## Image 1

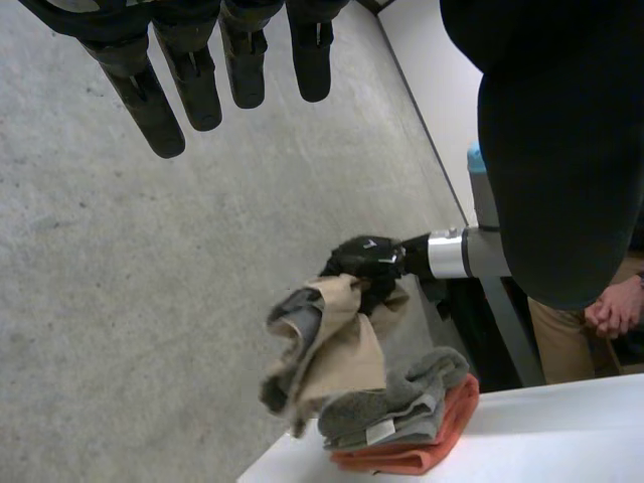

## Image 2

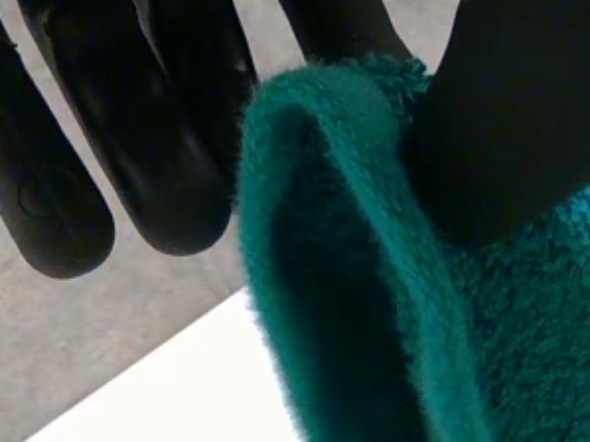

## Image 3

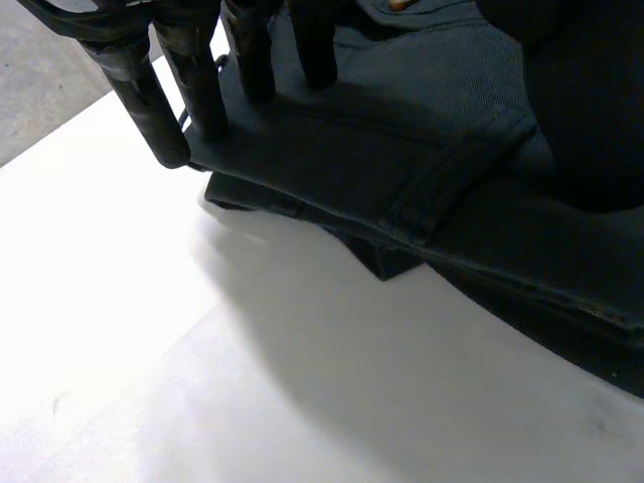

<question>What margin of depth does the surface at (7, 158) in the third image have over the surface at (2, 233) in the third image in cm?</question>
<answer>From the camera, the surface at (7, 158) in the third image is more distant than the surface at (2, 233) in the third image by 22.7 cm.</answer>
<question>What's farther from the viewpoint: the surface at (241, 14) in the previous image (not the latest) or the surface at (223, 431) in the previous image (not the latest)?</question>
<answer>As for the surface at (241, 14) in the previous image (not the latest) and the surface at (223, 431) in the previous image (not the latest), the farther away is the surface at (241, 14) in the previous image (not the latest).</answer>
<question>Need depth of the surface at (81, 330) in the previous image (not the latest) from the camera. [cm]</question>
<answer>The distance from the camera to the surface at (81, 330) in the previous image (not the latest) is 70.4 cm.</answer>
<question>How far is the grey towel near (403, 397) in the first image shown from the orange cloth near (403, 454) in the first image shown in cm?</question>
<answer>A straight line from the grey towel near (403, 397) in the first image shown to the orange cloth near (403, 454) in the first image shown would be 7.9 cm long.</answer>
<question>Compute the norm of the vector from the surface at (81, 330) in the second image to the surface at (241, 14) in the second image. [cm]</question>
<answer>The distance of the surface at (81, 330) in the second image from the surface at (241, 14) in the second image is about 33.4 cm.</answer>
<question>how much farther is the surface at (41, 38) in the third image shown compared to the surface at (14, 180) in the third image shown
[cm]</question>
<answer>The surface at (41, 38) in the third image shown is more remote from the camera than the surface at (14, 180) in the third image shown by 9.4 cm.</answer>
